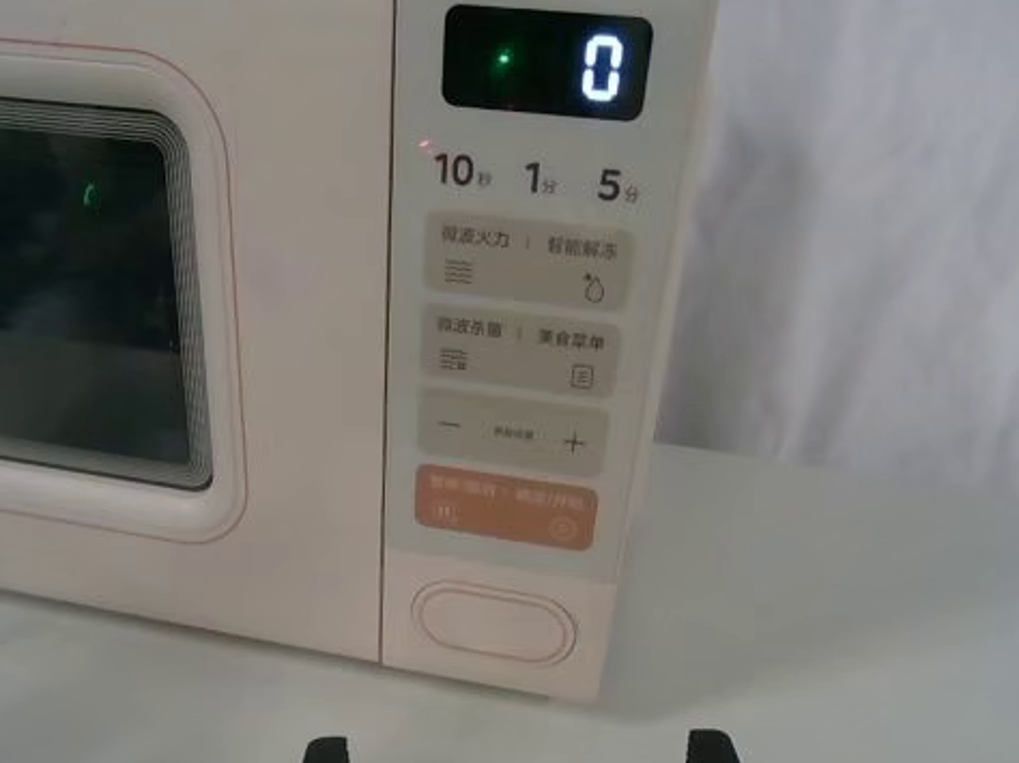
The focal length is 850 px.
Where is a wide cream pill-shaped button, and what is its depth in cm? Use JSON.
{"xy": [495, 622], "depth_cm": 29.4}
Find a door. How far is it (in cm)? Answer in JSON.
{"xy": [9, 280], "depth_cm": 27.9}
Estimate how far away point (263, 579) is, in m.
0.308
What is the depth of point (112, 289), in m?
0.273
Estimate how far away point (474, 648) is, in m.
0.302
